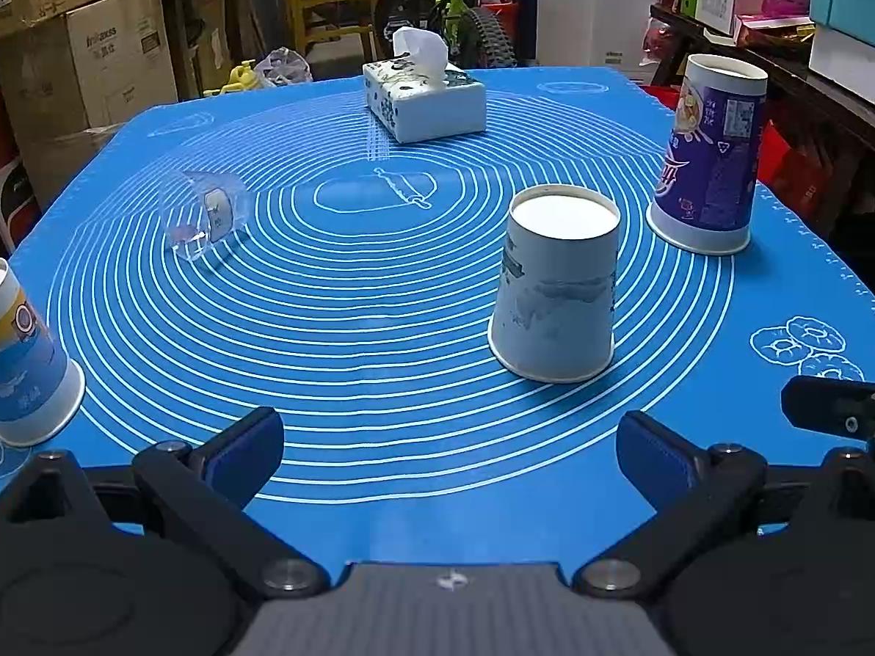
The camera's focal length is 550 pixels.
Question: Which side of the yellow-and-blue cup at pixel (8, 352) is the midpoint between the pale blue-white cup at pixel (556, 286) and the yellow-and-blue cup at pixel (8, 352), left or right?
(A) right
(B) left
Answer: (A) right

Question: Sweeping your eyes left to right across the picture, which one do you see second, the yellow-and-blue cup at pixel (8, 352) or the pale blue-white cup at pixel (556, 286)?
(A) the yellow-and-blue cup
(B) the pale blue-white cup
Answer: (B) the pale blue-white cup

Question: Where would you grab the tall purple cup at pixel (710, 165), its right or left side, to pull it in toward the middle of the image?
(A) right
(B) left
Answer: (B) left

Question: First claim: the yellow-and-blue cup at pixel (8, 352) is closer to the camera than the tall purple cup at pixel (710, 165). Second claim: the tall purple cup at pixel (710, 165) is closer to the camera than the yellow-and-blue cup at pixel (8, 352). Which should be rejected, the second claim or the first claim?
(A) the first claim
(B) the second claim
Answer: (B) the second claim

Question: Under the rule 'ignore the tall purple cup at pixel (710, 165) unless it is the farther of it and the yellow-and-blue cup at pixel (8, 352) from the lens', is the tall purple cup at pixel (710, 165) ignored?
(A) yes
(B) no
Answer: (B) no

